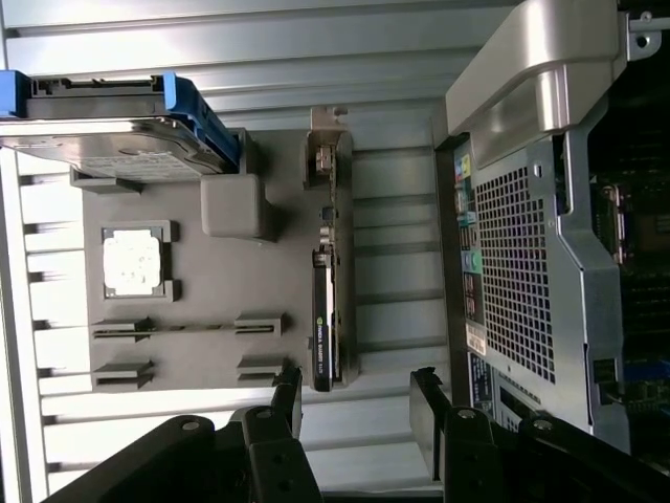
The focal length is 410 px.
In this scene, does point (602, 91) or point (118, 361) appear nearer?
point (602, 91)

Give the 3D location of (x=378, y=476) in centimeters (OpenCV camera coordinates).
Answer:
(3.7, 18.4, 34.4)

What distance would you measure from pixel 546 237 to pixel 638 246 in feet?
0.612

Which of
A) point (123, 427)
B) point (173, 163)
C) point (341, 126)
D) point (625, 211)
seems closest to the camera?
point (341, 126)

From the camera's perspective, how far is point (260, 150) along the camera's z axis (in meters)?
0.333

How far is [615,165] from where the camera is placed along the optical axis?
1.057 ft

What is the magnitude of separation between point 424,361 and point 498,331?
91 mm

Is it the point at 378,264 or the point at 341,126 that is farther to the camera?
the point at 378,264

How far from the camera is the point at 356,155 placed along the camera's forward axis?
34.1cm

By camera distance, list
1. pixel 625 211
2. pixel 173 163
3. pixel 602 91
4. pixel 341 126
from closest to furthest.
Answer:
pixel 602 91, pixel 341 126, pixel 173 163, pixel 625 211

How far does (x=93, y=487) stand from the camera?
0.075 metres

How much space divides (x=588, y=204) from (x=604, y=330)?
5.7 centimetres

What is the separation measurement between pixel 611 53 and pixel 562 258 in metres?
0.089

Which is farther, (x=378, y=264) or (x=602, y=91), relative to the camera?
(x=378, y=264)

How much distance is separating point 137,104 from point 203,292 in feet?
0.593

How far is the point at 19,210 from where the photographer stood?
1.106 ft

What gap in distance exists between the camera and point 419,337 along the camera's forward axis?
0.342m

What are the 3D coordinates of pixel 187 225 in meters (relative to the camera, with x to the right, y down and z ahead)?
(-0.118, -0.025, 0.333)

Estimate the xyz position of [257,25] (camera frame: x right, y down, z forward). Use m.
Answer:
(-0.064, -0.191, 0.338)

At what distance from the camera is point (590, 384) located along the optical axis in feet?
0.578

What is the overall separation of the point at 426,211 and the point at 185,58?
0.236 m

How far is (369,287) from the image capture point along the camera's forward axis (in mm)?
342

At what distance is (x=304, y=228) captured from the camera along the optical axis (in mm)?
335
